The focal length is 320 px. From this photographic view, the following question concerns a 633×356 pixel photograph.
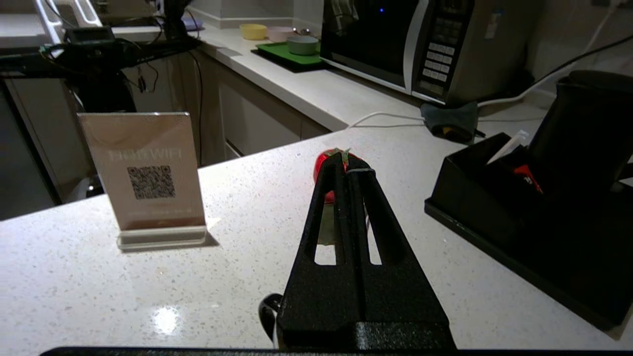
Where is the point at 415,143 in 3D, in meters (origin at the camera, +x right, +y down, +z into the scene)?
(0.200, -0.086, 0.661)

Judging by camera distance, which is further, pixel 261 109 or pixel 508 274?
pixel 261 109

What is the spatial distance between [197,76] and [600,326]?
5.140 feet

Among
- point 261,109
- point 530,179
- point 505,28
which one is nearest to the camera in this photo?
point 530,179

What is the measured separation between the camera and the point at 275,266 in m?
0.377

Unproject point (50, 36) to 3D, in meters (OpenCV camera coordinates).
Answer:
(-0.864, -0.483, 1.021)

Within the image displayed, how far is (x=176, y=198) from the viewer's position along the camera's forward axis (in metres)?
0.379

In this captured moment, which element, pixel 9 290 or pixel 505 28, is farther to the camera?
pixel 505 28

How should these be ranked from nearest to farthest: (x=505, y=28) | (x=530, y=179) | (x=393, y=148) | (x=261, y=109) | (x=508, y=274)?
1. (x=508, y=274)
2. (x=530, y=179)
3. (x=393, y=148)
4. (x=505, y=28)
5. (x=261, y=109)

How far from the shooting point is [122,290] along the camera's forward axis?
0.331 meters

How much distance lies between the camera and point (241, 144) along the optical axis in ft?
4.407

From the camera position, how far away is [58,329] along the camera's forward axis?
293mm

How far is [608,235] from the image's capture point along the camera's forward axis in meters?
0.453

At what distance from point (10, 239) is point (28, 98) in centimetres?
131.4

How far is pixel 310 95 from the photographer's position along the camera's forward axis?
2.815ft

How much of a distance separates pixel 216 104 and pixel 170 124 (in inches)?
45.46

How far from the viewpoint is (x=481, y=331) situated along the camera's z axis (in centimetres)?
32.9

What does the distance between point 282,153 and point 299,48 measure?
0.664 m

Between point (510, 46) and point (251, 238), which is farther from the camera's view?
point (510, 46)

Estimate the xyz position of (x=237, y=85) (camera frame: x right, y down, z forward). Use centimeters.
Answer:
(-29.5, -36.7, 117.8)

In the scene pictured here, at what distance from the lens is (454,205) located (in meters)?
0.438

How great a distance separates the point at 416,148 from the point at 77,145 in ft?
5.178

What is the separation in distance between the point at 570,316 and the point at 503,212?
0.424 ft
